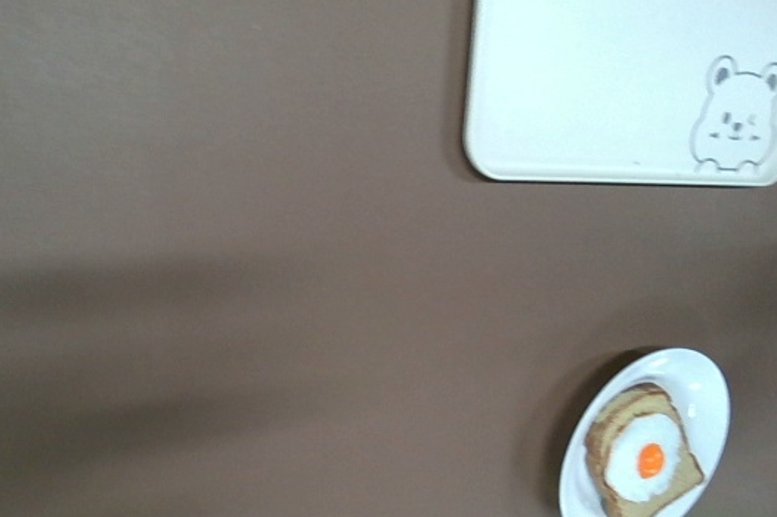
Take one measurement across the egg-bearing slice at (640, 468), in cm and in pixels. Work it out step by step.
Physical span ≈ 9.1 cm
Opposite edges: (630, 500), (659, 413)
Apparent span = √((659 − 630)² + (500 − 413)²) = 92 px
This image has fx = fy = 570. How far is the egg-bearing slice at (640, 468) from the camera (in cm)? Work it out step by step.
Depth = focal length × physical span ÷ apparent span = 570 × 9.1 ÷ 92 = 56.4 cm
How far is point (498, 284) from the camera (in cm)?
47.2
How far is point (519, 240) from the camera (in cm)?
46.8
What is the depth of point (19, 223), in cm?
32.8
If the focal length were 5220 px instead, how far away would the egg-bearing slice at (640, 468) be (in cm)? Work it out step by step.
Depth = focal length × physical span ÷ apparent span = 5220 × 9.1 ÷ 92 = 516.3 cm
